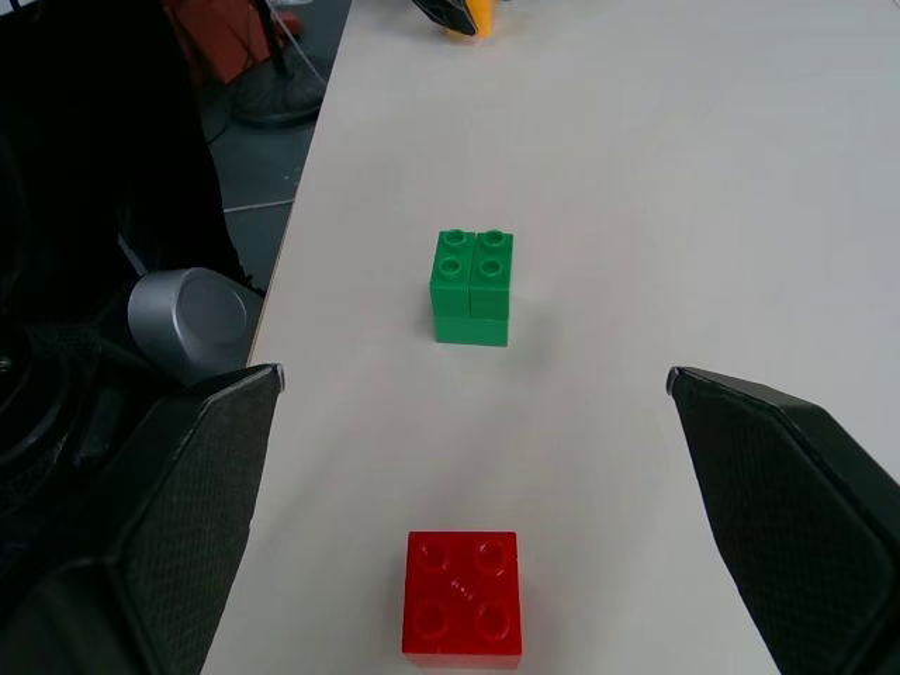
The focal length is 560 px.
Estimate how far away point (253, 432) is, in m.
0.088
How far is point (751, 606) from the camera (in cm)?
7.6
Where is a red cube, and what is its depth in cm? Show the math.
Position in the image: (464, 613)
Edges: (405, 595), (519, 595)
Size in the image = 519 - 405 = 114 px
Physical size: about 2.9 cm
Distance = focal length * physical size / size in the image = 560 * 2.9 / 114 = 14.2 cm
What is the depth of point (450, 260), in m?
0.211
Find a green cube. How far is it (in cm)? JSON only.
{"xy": [473, 286], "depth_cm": 20.6}
